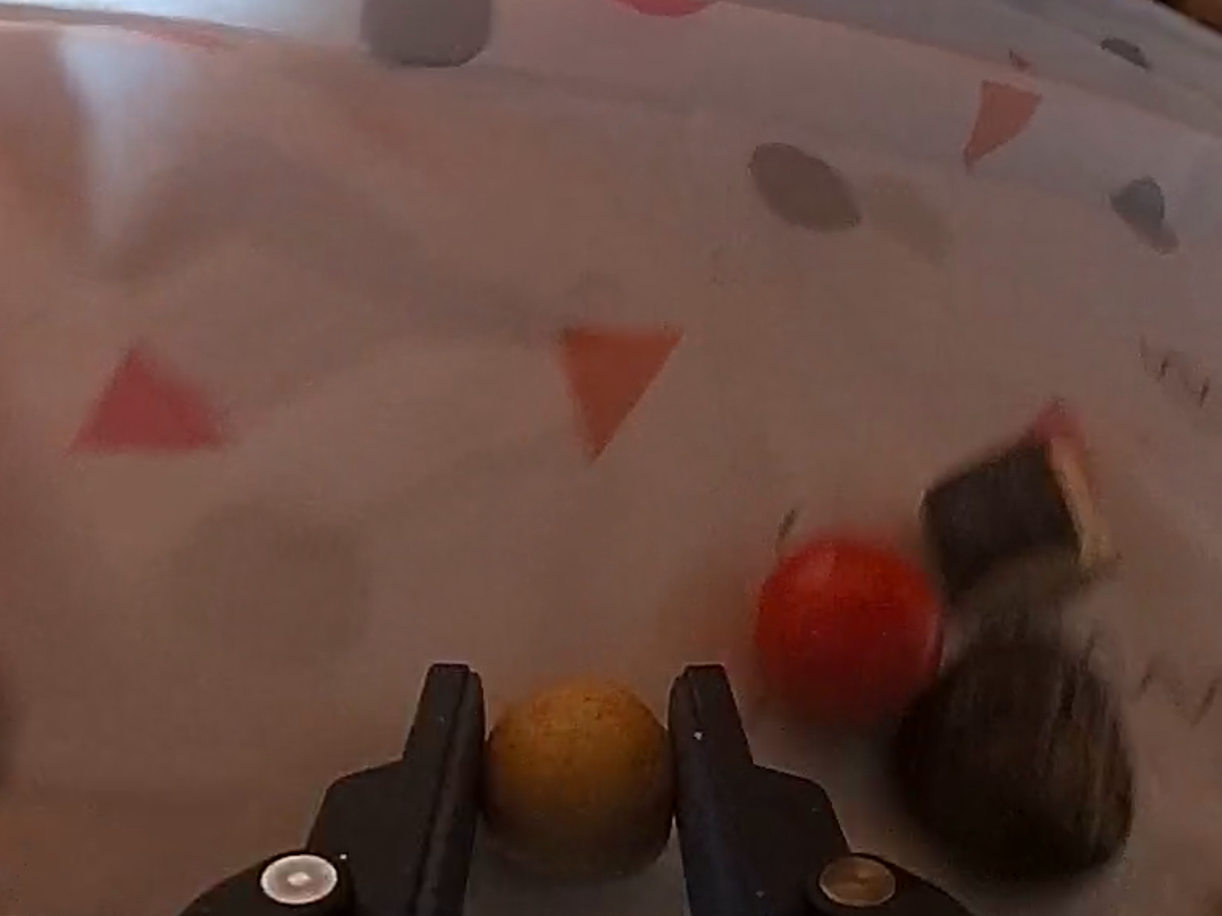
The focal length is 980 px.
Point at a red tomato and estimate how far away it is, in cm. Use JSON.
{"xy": [847, 615], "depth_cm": 13.5}
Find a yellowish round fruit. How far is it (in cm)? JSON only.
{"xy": [574, 766], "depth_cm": 10.4}
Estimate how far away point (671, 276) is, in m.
0.20
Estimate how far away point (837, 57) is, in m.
0.23
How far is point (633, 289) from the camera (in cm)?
19.3
